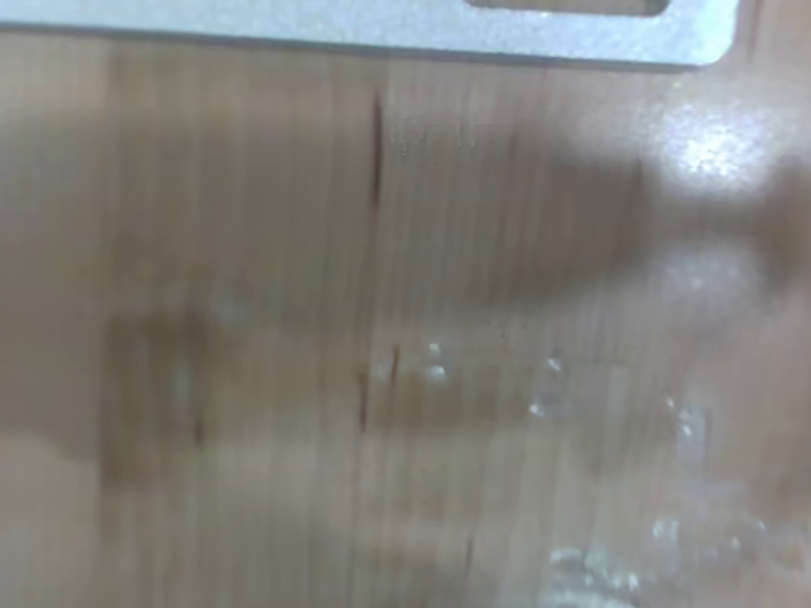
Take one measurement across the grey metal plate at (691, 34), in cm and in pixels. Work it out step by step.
True span: about 10.5 cm
Opposite edges: (47, 27), (734, 27)
Apparent span = 734 - 47 = 687 px
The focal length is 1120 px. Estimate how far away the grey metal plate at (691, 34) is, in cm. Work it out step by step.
Depth = focal length * true span / apparent span = 1120 * 10.5 / 687 = 17.1 cm
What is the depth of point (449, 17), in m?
0.174
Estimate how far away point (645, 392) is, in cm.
19.3
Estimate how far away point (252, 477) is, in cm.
19.5
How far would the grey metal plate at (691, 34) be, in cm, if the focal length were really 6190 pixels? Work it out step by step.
Depth = focal length * true span / apparent span = 6190 * 10.5 / 687 = 94.6 cm
